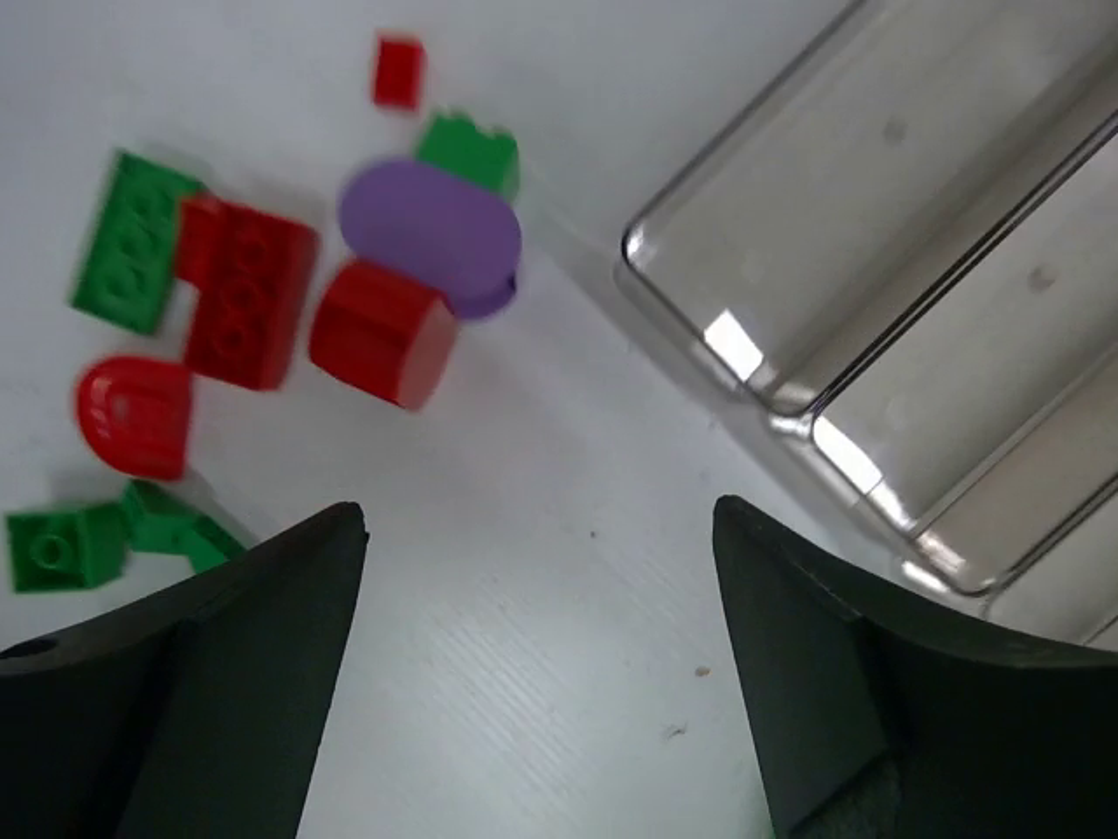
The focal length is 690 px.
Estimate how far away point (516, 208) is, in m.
0.264
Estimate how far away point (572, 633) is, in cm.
27.7
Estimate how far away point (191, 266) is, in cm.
25.9
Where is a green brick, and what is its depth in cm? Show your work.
Location: (126, 278)
Endpoints: (112, 322), (162, 166)
Size in the image = √((162 - 112)² + (322 - 166)²) = 164 px
True size ≈ 6.2 cm
Depth = focal length · true size / size in the image = 690 · 6.2 / 164 = 26.1 cm
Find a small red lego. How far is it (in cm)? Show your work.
Location: (402, 56)
Endpoints: (394, 107), (403, 36)
Size in the image = √((403 - 394)² + (107 - 36)²) = 72 px
True size ≈ 2.5 cm
Depth = focal length · true size / size in the image = 690 · 2.5 / 72 = 24.0 cm
